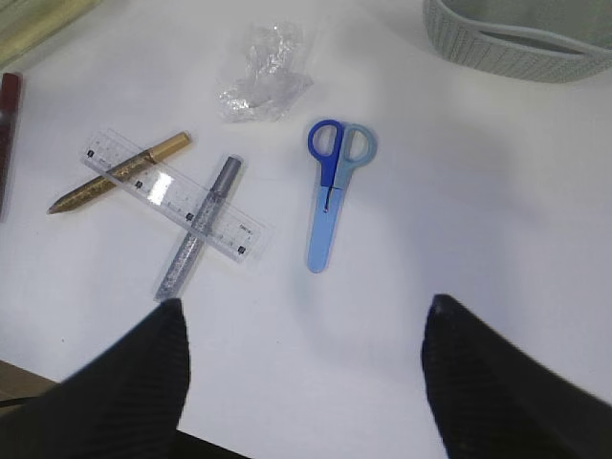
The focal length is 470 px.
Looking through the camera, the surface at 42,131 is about 16.4 inches away.
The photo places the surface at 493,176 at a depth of 14.4 inches.
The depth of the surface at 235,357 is 14.8 inches.
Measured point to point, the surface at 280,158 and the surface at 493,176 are 6.7 inches apart.
